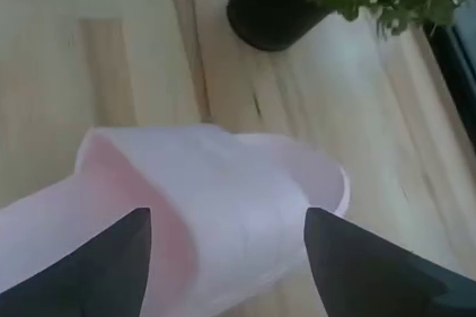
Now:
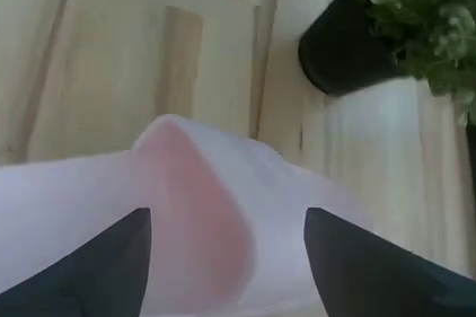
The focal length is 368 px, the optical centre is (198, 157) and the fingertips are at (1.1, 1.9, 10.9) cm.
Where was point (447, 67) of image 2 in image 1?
out of view
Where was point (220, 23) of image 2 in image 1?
[139, 17]
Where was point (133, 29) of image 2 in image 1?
[52, 53]
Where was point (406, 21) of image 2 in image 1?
out of view
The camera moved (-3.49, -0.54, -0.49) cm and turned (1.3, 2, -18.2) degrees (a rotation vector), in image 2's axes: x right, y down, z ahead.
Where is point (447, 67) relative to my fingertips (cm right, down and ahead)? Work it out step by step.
Match in image 1: out of view, so can't triangulate
Depth by eye: about 16.6 cm
Right of the camera: about 11.4 cm
Down from the camera: about -4.1 cm
Offset = (right, down, depth) - fingertips = (11.4, -4.1, 16.6) - (1.1, 1.9, 10.9) = (10.3, -6.0, 5.7) cm
Between the fingers? no
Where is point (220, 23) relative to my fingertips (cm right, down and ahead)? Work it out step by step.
Match in image 1: (139, 17)
Lens distortion: small
Corrected for the turn = (139, 17) rotated by (-1.3, -2, 18.2) degrees = (172, 12)
Parallax in x = 172 - 220 = -48 px
Pixels from centre = 172 - 198 = -26 px
Depth = (focal length * move right - pixels from centre * move ahead) / parallax = (368 * (-3.49) - (-26) * (-0.49)) / (-48) = (-1284.32 - 12.74) / (-48) = -1297.06 / (-48) = 27.0 cm
Right of the camera = (x - centre x) * depth / focal length = (220 - 198) * 27.0 / 368 = 1.6 cm
Down from the camera = (y - centre y) * depth / focal length = (23 - 157) * 27.0 / 368 = -9.8 cm
Offset = (right, down, depth) - fingertips = (1.6, -9.8, 27.0) - (1.1, 1.9, 10.9) = (0.5, -11.7, 16.1) cm
Between the fingers? no
